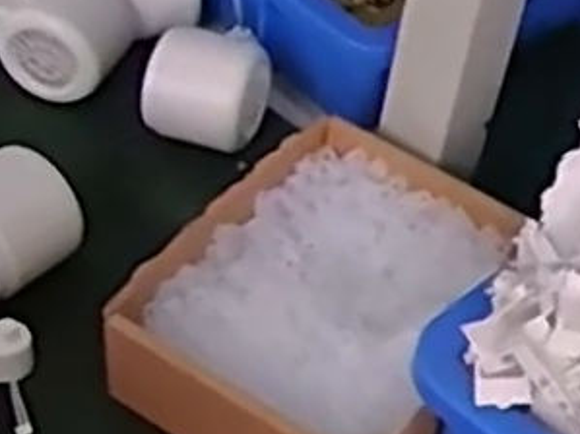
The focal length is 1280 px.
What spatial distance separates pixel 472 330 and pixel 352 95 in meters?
0.208

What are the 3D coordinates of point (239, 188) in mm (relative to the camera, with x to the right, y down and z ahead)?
(-23, -13, 587)

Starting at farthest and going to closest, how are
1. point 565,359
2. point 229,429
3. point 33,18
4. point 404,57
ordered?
point 33,18 > point 404,57 > point 229,429 > point 565,359

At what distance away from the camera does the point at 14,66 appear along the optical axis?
2.254 ft

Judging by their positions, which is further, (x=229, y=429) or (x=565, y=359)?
(x=229, y=429)

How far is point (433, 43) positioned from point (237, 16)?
15.8 centimetres

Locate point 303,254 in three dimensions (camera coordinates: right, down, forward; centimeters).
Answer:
(0.6, 1.7, 58.7)

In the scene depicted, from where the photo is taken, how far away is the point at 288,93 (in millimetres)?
714

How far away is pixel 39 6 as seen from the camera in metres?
0.680

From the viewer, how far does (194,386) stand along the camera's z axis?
52.8 centimetres

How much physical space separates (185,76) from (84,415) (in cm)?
18.4

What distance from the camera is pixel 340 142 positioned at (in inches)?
24.43

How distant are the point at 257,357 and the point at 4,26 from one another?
0.809 ft

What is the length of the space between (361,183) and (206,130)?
0.092 m

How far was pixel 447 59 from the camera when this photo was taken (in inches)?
22.79

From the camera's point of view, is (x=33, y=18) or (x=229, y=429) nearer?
(x=229, y=429)

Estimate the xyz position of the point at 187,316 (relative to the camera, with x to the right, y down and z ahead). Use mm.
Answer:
(-43, 42, 548)

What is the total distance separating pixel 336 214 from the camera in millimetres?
608

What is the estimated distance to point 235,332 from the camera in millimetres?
545

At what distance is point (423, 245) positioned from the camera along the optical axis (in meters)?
0.592

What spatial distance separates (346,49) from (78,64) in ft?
0.456

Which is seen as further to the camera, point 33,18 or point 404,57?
point 33,18

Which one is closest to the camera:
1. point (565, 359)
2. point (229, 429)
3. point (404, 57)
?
point (565, 359)
